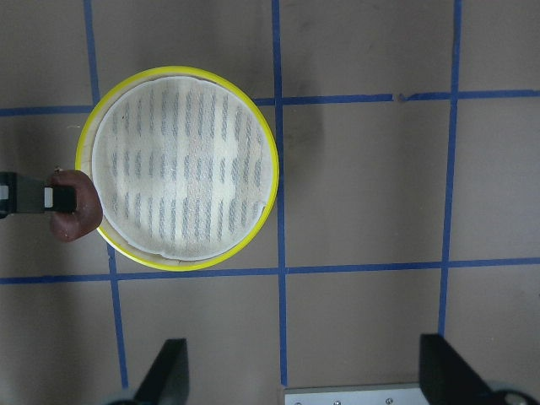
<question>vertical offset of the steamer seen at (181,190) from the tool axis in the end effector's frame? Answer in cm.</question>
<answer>4.5 cm up</answer>
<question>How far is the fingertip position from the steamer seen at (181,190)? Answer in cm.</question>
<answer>approx. 32.9 cm</answer>
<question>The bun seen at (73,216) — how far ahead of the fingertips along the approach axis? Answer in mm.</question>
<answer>approx. 199 mm</answer>
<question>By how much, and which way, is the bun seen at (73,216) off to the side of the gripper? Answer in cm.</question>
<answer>19.3 cm left</answer>
